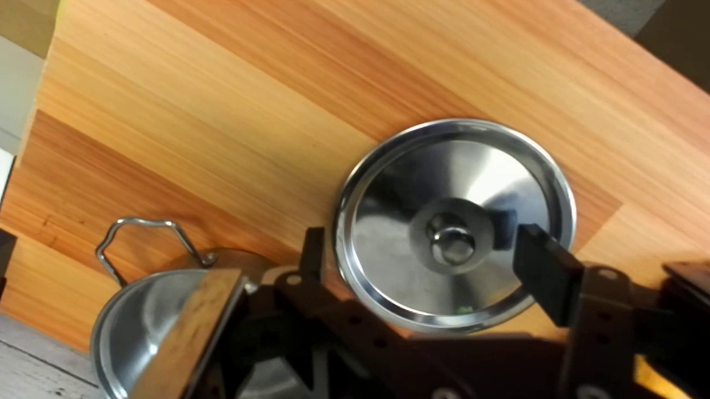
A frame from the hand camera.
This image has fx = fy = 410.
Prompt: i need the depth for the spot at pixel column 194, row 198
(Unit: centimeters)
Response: 17 centimeters

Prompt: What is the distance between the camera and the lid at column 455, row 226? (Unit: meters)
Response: 0.16 meters

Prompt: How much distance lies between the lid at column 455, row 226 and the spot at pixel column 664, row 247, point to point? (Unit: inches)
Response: 3 inches

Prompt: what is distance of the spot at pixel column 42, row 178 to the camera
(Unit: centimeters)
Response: 17 centimeters

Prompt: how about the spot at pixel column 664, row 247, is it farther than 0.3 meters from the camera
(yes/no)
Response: No

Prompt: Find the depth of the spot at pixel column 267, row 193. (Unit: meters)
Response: 0.17 meters

